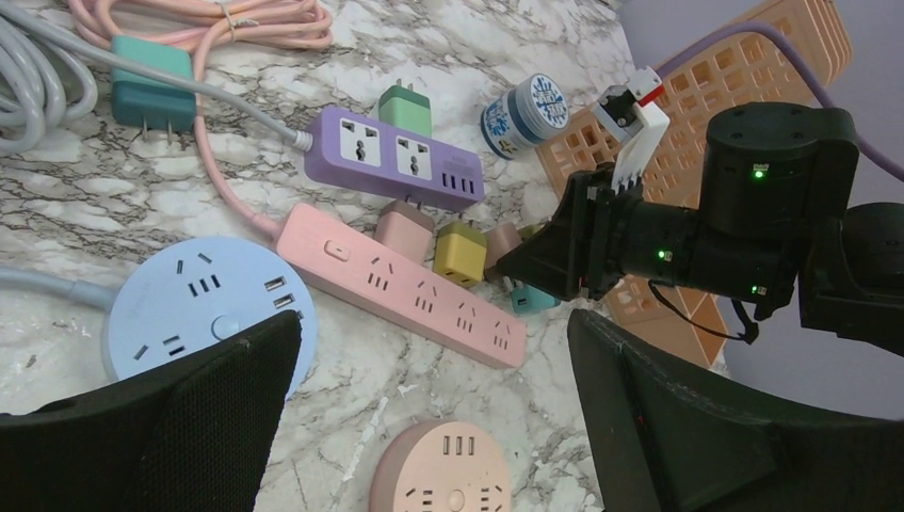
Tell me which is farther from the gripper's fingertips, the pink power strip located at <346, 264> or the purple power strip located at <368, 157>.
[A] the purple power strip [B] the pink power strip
A
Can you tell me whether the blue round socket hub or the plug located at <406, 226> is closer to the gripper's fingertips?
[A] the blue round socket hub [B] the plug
A
